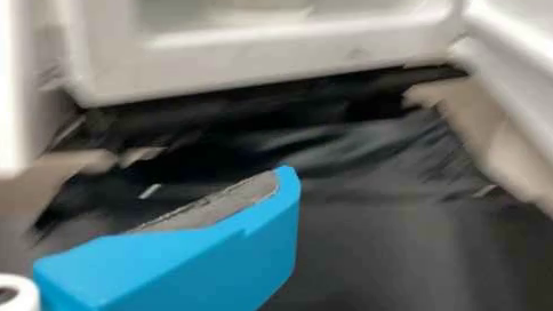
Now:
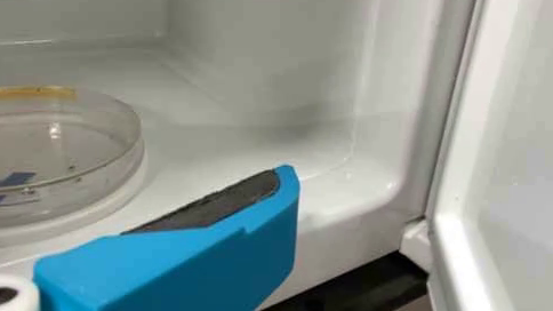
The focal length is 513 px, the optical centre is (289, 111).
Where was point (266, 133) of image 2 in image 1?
[359, 9]
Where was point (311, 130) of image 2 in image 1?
out of view
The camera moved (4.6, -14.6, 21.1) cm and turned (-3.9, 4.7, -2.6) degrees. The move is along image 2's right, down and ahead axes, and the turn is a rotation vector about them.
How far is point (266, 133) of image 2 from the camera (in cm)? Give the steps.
Match in image 1: (359, 9)
Lens distortion: small
Corrected for the turn = (359, 9) rotated by (3.9, -4.7, 2.6) degrees = (323, -24)
Shift in y = -24 − 133 = -157 px
Pixels from centre = -24 − 111 = -135 px
Depth = (focal length × move down − pixels from centre × move ahead) ÷ shift = (513 × (-14.6) − (-135) × 21.1) ÷ (-157) = (-7489.8 − (-2848.5)) ÷ (-157) = -4641.3 ÷ (-157) = 29.6 cm
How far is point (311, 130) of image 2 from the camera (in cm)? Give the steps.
Match in image 1: out of view, so can't triangulate
Depth ≈ 27.5 cm
